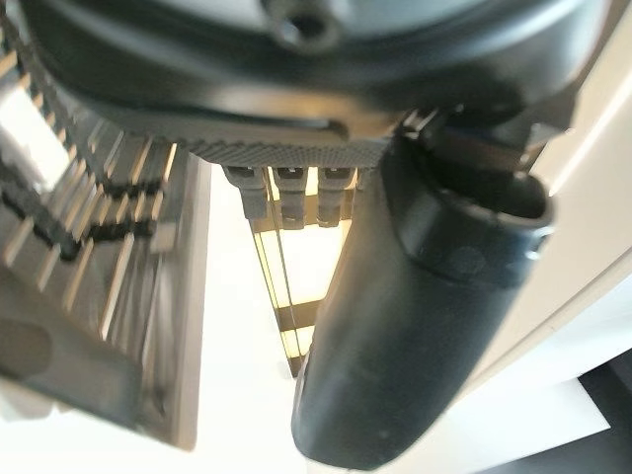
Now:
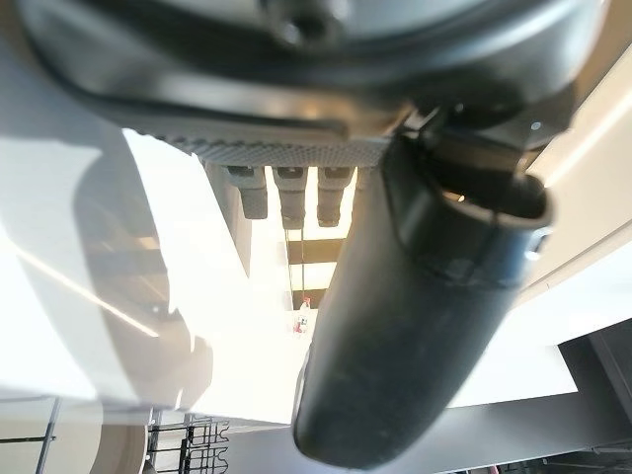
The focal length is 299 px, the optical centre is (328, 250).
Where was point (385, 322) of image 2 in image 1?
on the gripper
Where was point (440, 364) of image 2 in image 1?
on the gripper
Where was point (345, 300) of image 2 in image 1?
on the gripper
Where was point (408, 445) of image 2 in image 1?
on the gripper
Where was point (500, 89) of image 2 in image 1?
on the gripper
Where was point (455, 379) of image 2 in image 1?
on the gripper
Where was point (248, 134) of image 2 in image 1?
on the gripper
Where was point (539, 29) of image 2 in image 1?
on the gripper
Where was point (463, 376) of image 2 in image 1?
on the gripper
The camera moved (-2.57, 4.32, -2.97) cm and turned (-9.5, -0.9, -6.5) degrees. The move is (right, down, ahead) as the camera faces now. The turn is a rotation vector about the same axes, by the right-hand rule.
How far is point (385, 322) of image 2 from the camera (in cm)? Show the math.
Match in image 1: it moves with the camera, so can't triangulate
Depth by eye ≈ 6.1 cm
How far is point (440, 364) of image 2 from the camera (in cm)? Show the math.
Match in image 1: it moves with the camera, so can't triangulate
Depth by eye ≈ 6.3 cm
